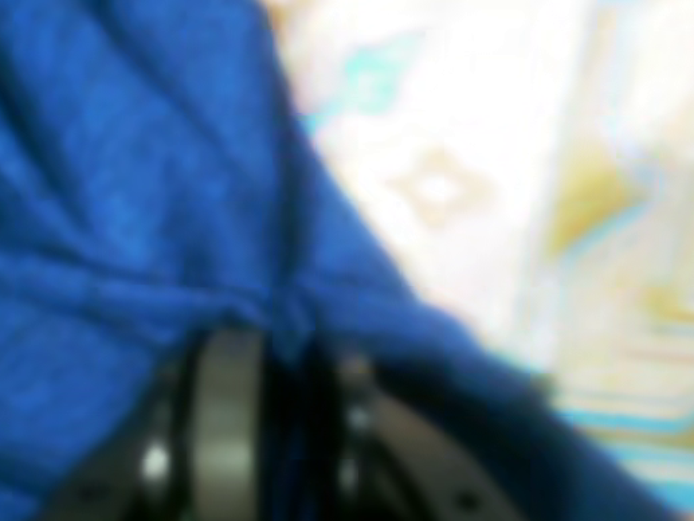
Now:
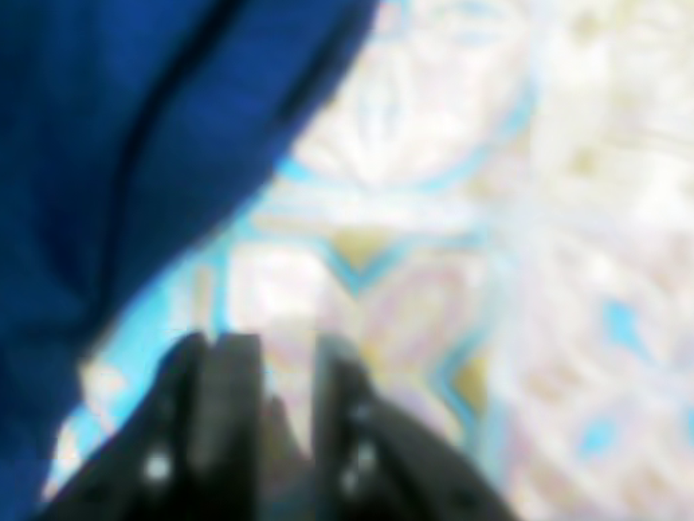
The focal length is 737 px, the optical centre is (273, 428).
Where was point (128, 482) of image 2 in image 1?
on the gripper
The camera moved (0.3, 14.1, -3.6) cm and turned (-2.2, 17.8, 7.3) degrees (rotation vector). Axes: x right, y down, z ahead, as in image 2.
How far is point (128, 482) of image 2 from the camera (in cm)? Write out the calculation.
Match in image 1: it moves with the camera, so can't triangulate
Depth by eye ≈ 8.6 cm
